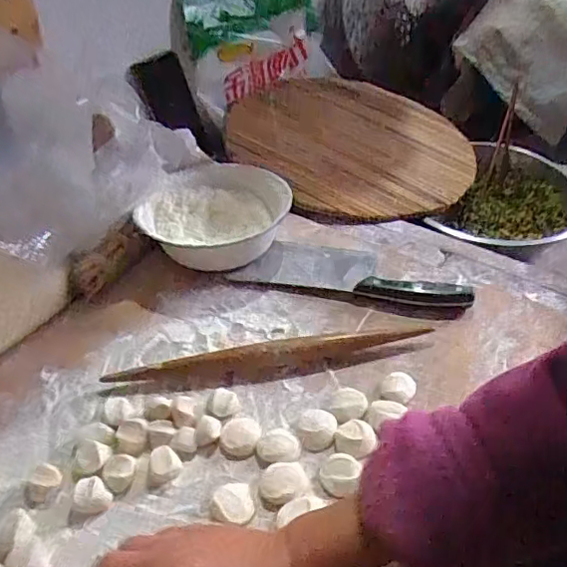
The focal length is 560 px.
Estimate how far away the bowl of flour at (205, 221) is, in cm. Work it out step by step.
Endpoints: (131, 215), (287, 215)
True span ≈ 18.8 cm
Span in the image = 287 - 131 = 156 px
Distance = focal length · true span / span in the image = 560 · 18.8 / 156 = 67.5 cm
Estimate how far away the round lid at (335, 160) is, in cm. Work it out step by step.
Endpoints: (225, 151), (474, 151)
True span ≈ 39.4 cm
Span in the image = 474 - 225 = 249 px
Distance = focal length · true span / span in the image = 560 · 39.4 / 249 = 88.6 cm
